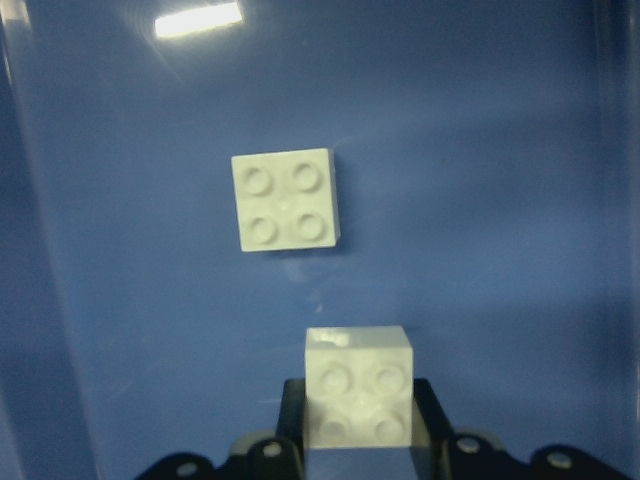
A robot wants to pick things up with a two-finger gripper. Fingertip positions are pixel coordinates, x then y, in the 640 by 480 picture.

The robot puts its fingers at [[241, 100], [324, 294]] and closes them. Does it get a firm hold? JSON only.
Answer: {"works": true}

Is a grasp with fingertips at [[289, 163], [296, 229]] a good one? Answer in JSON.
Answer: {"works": false, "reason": "too_narrow"}

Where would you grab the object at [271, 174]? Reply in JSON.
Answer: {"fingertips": [[217, 201], [367, 196]]}

